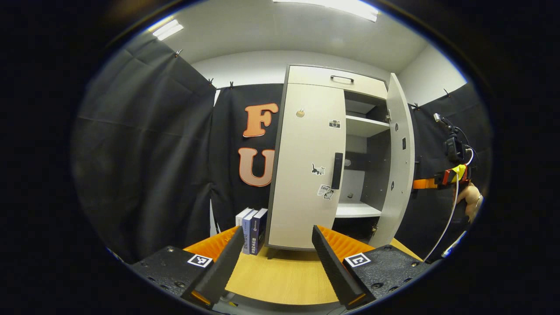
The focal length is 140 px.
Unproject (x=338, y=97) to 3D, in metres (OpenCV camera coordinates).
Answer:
(0.252, -0.298, 0.498)

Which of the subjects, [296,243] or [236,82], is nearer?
[296,243]

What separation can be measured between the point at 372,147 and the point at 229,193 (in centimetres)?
113.4

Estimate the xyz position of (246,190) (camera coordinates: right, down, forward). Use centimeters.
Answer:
(-26.1, 27.8, 107.7)

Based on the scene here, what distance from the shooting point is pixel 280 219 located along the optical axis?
0.50 m

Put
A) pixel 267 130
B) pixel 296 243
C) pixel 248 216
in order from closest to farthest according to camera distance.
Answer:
pixel 296 243 < pixel 248 216 < pixel 267 130

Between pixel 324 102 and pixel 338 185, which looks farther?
pixel 324 102

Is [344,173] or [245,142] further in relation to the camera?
[245,142]

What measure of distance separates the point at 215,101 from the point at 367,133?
4.179 ft

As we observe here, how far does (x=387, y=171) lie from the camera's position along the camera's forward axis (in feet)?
1.62

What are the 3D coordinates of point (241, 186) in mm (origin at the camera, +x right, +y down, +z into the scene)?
(-306, 244, 1086)

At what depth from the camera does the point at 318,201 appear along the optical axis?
487mm

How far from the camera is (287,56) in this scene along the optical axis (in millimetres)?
1112

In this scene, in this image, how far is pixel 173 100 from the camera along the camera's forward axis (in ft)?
1.98

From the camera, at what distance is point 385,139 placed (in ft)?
1.75

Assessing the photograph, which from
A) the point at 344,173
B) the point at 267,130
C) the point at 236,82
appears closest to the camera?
the point at 344,173

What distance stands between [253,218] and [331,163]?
16.47 inches

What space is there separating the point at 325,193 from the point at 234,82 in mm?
1354

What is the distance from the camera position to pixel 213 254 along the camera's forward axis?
7.9cm

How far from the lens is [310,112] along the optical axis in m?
0.51

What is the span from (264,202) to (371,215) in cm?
78.0

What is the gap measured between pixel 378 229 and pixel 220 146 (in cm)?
123.7

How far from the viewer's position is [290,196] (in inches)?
19.82
